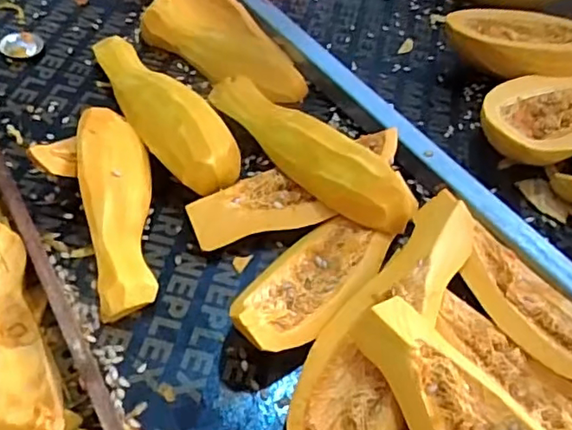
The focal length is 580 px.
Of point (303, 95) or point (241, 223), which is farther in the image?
point (303, 95)

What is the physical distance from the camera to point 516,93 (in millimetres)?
876

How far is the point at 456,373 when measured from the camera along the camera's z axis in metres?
0.557

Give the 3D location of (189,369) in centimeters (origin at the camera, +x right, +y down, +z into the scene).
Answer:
(-10.5, 16.8, 62.6)

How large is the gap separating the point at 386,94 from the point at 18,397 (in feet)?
2.273

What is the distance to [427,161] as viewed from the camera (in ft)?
2.630

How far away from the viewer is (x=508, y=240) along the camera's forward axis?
0.726 metres

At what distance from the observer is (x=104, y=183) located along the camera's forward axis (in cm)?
68.5

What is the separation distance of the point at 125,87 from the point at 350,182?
0.349 metres

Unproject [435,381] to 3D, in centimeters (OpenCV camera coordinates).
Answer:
(14.3, 16.0, 55.1)

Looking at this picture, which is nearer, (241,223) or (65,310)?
(65,310)

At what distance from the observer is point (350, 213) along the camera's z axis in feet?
2.345

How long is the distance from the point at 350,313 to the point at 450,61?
593mm

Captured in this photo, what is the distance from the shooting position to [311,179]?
2.406 ft

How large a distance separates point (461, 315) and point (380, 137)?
26.6 centimetres

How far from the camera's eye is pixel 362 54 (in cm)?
101.6

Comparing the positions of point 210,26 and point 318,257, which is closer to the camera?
point 318,257

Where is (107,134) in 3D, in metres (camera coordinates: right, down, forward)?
(-0.224, -0.101, 0.722)

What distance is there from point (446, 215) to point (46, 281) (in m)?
0.460

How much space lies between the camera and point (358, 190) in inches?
27.53

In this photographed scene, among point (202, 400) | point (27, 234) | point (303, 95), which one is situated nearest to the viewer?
point (202, 400)

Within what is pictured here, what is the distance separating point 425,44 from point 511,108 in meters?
0.259

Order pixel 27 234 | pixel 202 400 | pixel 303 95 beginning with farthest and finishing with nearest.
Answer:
pixel 303 95
pixel 27 234
pixel 202 400
